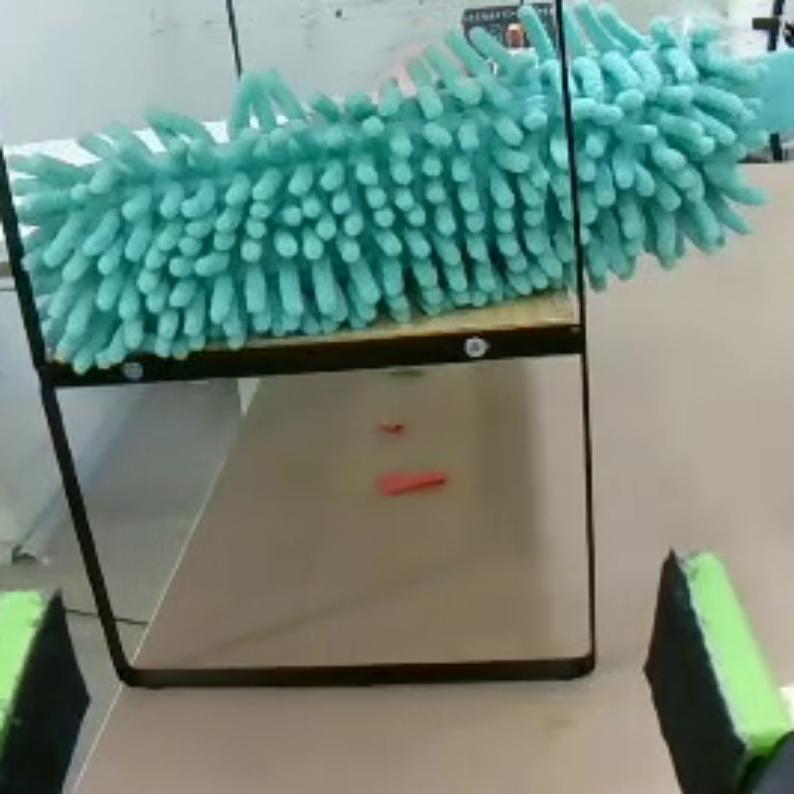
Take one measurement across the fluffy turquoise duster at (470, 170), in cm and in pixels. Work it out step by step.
Actual size ~ 28.4 cm
Edge pixels: (27, 266), (760, 109)
Size in the image = sqrt((760 - 27)**2 + (266 - 109)**2) = 750 px
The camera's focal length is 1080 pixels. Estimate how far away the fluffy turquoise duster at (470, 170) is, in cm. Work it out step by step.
Depth = focal length * actual size / size in the image = 1080 * 28.4 / 750 = 40.9 cm
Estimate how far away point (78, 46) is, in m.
2.849
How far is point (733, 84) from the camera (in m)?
0.379
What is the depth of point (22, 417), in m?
2.022
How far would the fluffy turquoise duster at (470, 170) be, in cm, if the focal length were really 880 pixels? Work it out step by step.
Depth = focal length * actual size / size in the image = 880 * 28.4 / 750 = 33.3 cm
